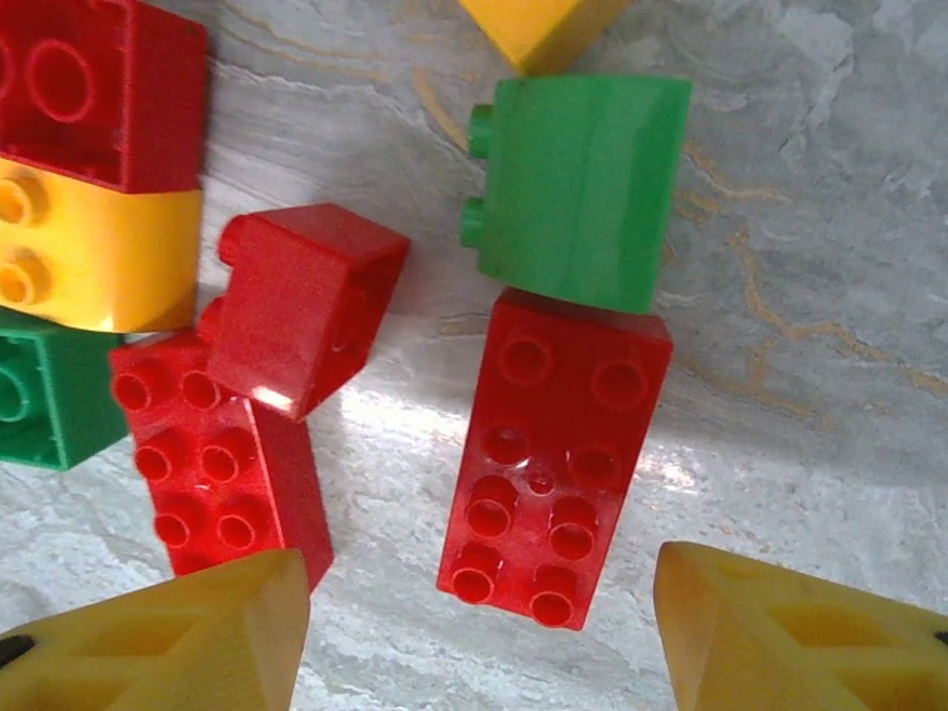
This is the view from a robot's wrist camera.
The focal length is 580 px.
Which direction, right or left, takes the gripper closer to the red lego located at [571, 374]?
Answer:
right
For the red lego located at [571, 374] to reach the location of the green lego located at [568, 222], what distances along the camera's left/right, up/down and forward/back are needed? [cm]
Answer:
0.3 cm to the left, 2.3 cm up, 1.4 cm back
